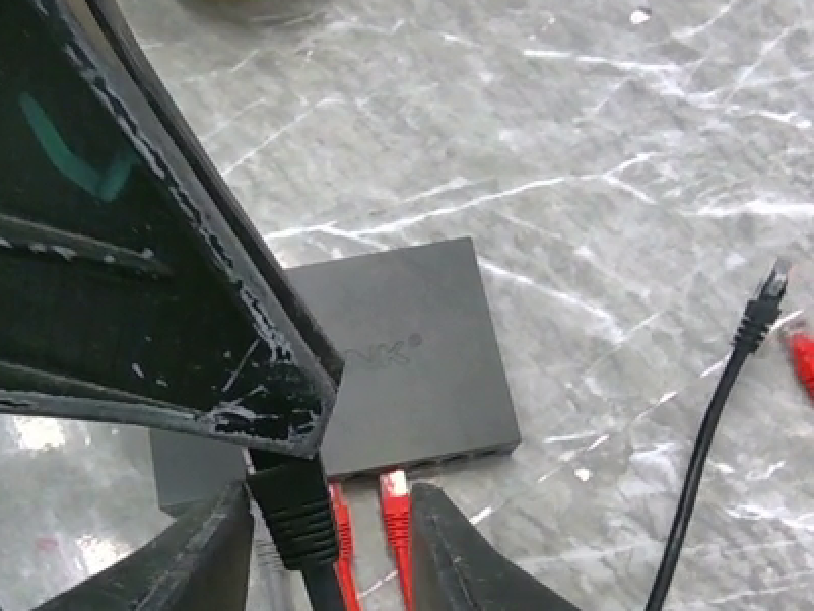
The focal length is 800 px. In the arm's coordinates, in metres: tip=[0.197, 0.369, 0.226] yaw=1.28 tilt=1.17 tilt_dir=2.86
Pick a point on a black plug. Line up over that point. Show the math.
Black plug: at (291, 510)
Spot straight below the gripper: (325, 502)
Gap right in the picture ≈ -0.005 m
Gap up in the picture ≈ -0.003 m
Picture right, in the arm's axes = (cos(yaw), sin(yaw)) = (cos(1.28), sin(1.28)) = (0.287, 0.958)
Picture up, in the arm's axes = (-sin(yaw), cos(yaw)) = (-0.958, 0.287)
Move = gap right * picture right + gap up * picture up = -0.005 * (0.287, 0.958) + (-0.003) * (-0.958, 0.287) = (0.001, -0.006) m
Goal = tip + move = (0.197, 0.369) + (0.001, -0.006) = (0.198, 0.363) m
Distance to move = sqrt(0.001^2 + (-0.006)^2) = 0.006 m
Lined up before moving (within 0.02 m)? 0.006 < 0.02, so yes
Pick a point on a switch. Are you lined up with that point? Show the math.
Switch: at (390, 346)
Spot straight below the gripper: (325, 502)
Gap right in the picture ≈ 0.015 m
Gap up in the picture ≈ 0.104 m
Picture right, in the arm's axes = (cos(yaw), sin(yaw)) = (cos(1.28), sin(1.28)) = (0.287, 0.958)
Picture up, in the arm's axes = (-sin(yaw), cos(yaw)) = (-0.958, 0.287)
Move = gap right * picture right + gap up * picture up = 0.015 * (0.287, 0.958) + 0.104 * (-0.958, 0.287) = (-0.095, 0.044) m
Goal = tip + move = (0.197, 0.369) + (-0.095, 0.044) = (0.102, 0.413) m
Distance to move = sqrt((-0.095)^2 + 0.044^2) = 0.105 m
Lined up (within 0.02 m)? 0.105 >= 0.02, so no
